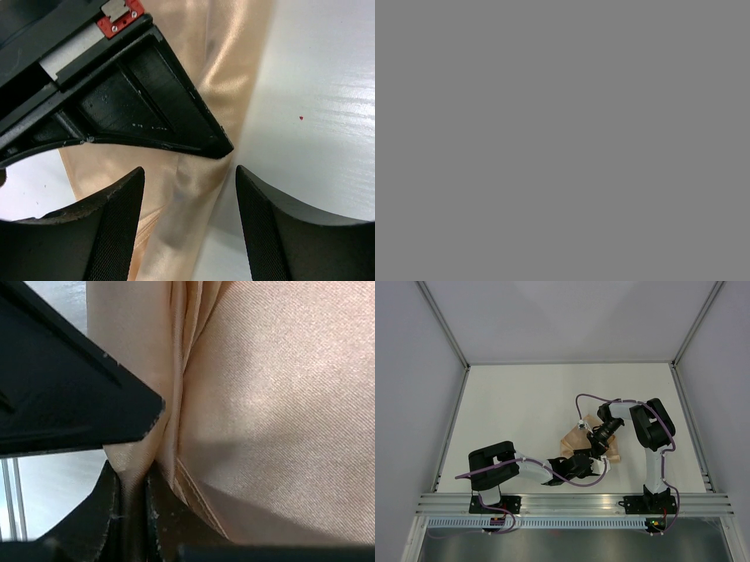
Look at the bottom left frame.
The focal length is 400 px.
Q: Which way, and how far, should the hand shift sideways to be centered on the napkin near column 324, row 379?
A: 1.9 in to the right
